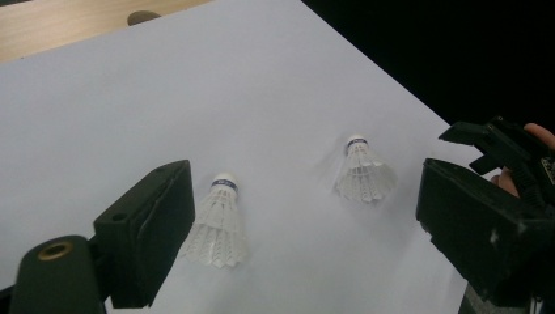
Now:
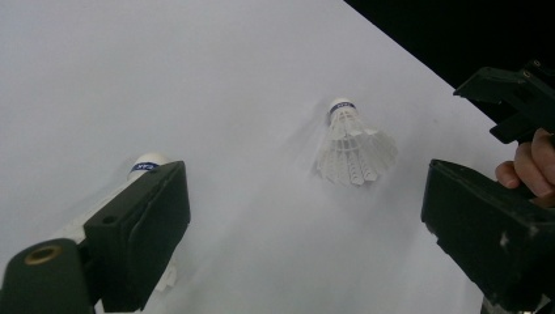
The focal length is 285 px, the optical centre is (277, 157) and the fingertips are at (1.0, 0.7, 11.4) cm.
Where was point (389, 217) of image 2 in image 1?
[390, 228]
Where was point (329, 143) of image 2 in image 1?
[346, 170]
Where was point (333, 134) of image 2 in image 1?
[349, 163]
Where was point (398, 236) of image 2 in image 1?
[396, 243]
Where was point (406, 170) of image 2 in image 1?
[405, 191]
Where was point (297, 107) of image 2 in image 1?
[322, 141]
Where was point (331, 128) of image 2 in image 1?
[348, 158]
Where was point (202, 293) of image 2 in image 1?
[253, 277]
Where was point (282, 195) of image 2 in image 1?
[310, 207]
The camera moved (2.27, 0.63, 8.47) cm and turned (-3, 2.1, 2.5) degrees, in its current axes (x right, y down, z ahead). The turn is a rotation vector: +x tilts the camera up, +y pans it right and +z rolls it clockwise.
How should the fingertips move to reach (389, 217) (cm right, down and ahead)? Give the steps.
Same point in image 1: (390, 228)
Lens distortion: small, but the point shifts too little to triangulate reliably
Estimated depth ≈ 25.0 cm
Right of the camera = (x − centre x) × depth / focal length = (389 − 277) × 25.0 / 285 = 9.8 cm
Down from the camera = (y − centre y) × depth / focal length = (217 − 157) × 25.0 / 285 = 5.3 cm
From the fingertips = (right, down, depth) − fingertips = (9.8, 5.3, 25.0) − (1.0, 0.7, 11.4) = (8.8, 4.6, 13.6) cm
Between the fingers? no
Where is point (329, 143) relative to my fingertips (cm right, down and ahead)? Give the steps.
Same point in image 1: (346, 170)
Lens distortion: small
With the camera's turn undone = (346, 170) rotated by (3, -2.1, -2.5) degrees = (335, 152)
Shift in y = 152 − 143 = 9 px, too small to triangulate
Estimated depth ≈ 25.2 cm
Right of the camera = (x − centre x) × depth / focal length = (329 − 277) × 25.2 / 285 = 4.6 cm
Down from the camera = (y − centre y) × depth / focal length = (143 − 157) × 25.2 / 285 = -1.2 cm
From the fingertips = (right, down, depth) − fingertips = (4.6, -1.2, 25.2) − (1.0, 0.7, 11.4) = (3.6, -1.9, 13.8) cm
Between the fingers? no
